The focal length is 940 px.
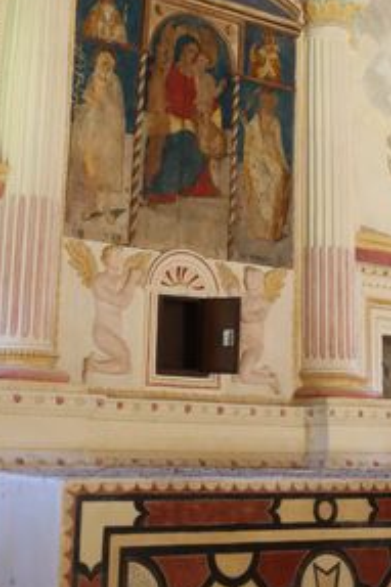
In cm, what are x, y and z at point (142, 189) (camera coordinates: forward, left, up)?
(504, 29, 56)

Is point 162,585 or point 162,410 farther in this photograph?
point 162,410

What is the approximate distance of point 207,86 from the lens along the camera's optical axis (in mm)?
5375

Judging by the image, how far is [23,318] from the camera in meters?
4.46

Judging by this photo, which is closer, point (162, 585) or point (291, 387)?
point (162, 585)

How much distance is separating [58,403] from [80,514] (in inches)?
44.0

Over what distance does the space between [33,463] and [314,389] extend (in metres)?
1.82

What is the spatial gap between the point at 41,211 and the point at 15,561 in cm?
169

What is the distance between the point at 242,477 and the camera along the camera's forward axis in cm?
385

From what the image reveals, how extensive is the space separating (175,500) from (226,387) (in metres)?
1.71

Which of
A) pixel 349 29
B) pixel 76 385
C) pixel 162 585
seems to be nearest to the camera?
pixel 162 585

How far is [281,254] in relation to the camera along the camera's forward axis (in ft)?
18.1

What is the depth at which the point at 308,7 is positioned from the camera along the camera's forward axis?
5.83 m

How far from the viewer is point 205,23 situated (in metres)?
5.41

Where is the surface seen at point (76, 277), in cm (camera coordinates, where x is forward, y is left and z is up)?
(480, 61, 9)

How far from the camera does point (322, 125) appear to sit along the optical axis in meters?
5.70

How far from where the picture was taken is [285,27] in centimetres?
576

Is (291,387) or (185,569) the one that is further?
(291,387)

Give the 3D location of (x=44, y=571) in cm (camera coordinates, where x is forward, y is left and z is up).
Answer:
(342, 54, -97)

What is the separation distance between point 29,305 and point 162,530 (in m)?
1.44

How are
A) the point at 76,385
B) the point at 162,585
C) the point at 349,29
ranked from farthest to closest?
the point at 349,29 → the point at 76,385 → the point at 162,585

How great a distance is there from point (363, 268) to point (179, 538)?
295cm

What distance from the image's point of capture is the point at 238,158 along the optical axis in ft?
17.8
